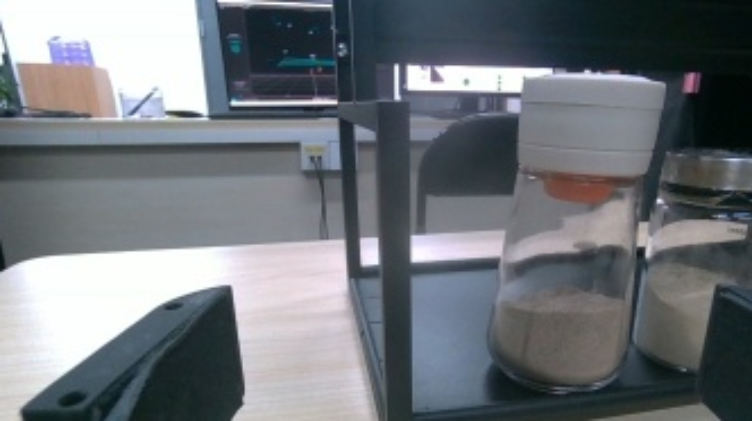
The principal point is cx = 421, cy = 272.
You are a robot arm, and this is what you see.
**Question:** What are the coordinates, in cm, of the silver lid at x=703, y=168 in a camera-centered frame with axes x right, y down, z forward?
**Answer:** (14.5, -5.4, 25.2)

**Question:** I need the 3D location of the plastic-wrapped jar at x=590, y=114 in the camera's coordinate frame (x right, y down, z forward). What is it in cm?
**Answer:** (6.6, -6.3, 19.3)

